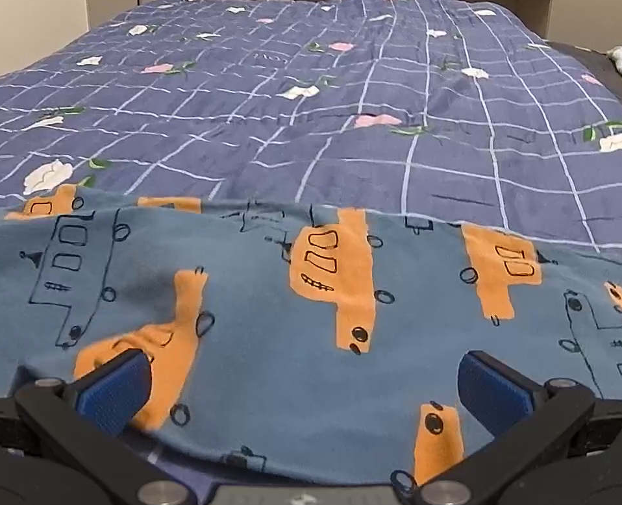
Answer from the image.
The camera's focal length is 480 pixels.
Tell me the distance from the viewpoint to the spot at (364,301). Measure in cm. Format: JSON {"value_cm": 22.2}
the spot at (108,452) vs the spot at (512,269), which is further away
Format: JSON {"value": "spot at (512,269)"}
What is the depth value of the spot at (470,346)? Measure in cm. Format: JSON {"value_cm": 20.6}
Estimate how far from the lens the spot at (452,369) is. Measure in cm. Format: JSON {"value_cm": 19.6}
